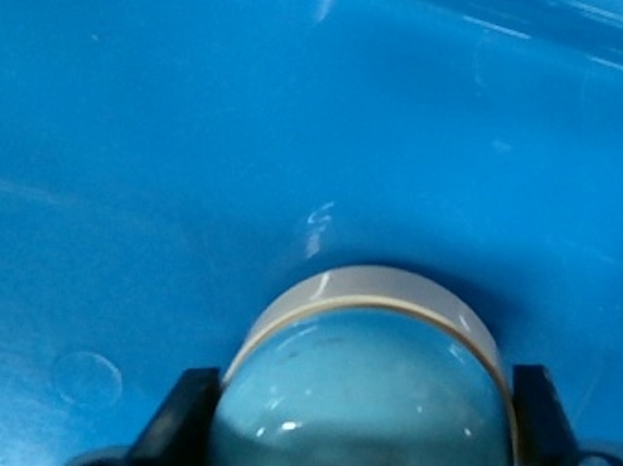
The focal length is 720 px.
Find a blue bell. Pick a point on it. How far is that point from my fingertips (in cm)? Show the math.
Where the fingertips would meet: at (364, 395), depth ≈ 16.4 cm
Blue bell: at (365, 430), depth ≈ 12.0 cm
Ahead = object depth - fingertip depth = 12.0 - 16.4 = -4.4 cm
Right of the fingertips ≈ 0.3 cm
Down from the fingertips ≈ -1.0 cm
Straight-line distance = √(ahead² + right² + down²) = √((-4.4)² + 0.3² + (-1.0)²) = 4.5 cm
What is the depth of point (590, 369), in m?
0.163
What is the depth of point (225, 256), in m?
0.156
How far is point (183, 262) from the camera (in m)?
0.156
